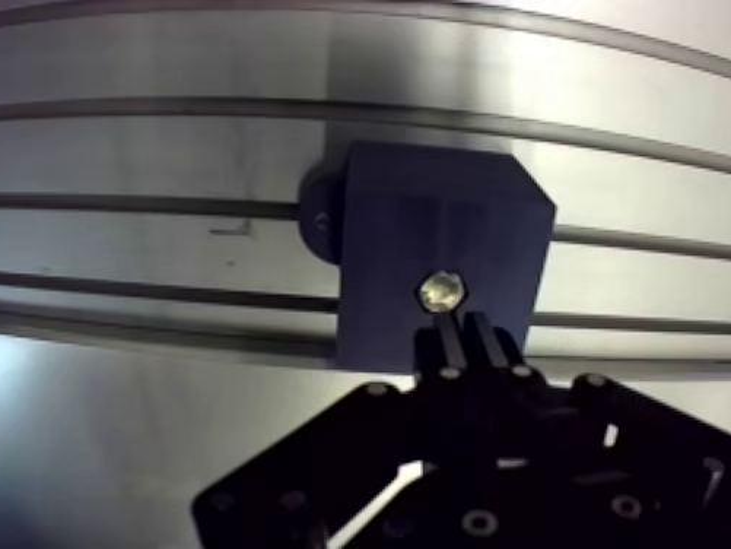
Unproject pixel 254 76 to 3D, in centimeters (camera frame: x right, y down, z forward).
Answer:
(-4.9, -8.8, 23.4)

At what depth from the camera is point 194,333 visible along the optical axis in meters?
0.298

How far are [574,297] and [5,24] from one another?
0.330 meters

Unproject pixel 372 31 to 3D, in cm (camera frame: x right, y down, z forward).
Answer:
(0.3, -10.5, 22.5)

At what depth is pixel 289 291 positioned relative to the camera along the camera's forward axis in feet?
0.930

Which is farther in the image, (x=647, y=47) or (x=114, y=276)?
(x=114, y=276)

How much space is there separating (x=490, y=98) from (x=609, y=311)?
0.135 metres

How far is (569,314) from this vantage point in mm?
295

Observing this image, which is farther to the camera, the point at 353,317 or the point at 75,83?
the point at 75,83

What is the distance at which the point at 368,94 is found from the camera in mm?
238

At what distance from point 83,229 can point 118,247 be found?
0.022 meters

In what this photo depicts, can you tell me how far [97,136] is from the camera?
246 millimetres

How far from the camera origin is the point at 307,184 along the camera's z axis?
25.7 cm

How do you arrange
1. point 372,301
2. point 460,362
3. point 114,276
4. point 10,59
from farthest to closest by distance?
1. point 114,276
2. point 10,59
3. point 372,301
4. point 460,362

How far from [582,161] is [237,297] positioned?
18.9cm

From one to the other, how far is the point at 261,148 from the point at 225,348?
111 mm

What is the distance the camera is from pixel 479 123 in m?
0.248

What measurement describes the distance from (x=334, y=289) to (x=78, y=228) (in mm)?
141

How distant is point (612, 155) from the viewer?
24.8cm

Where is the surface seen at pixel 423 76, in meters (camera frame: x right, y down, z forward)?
(0.026, -0.086, 0.234)

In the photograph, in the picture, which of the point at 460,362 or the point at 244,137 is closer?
the point at 460,362

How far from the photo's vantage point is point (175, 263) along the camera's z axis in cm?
27.7

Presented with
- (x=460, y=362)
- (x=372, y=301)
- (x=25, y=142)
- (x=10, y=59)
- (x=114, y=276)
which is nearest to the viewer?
(x=460, y=362)
